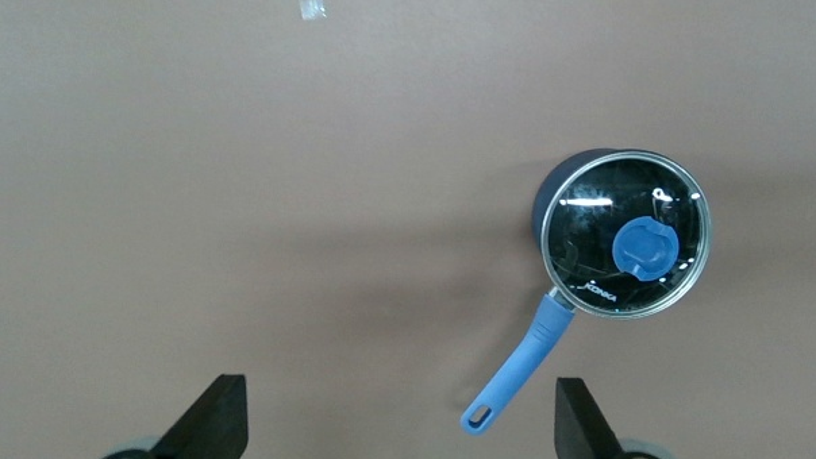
Relative to my gripper, is the pot seen at (595, 212) on the left or the right? Answer in JSON. -> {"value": "right"}
Forward distance along the tool axis, fingertips to the pot seen at (595, 212)? Use millimeters. Answer in JSON. -> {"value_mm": 344}
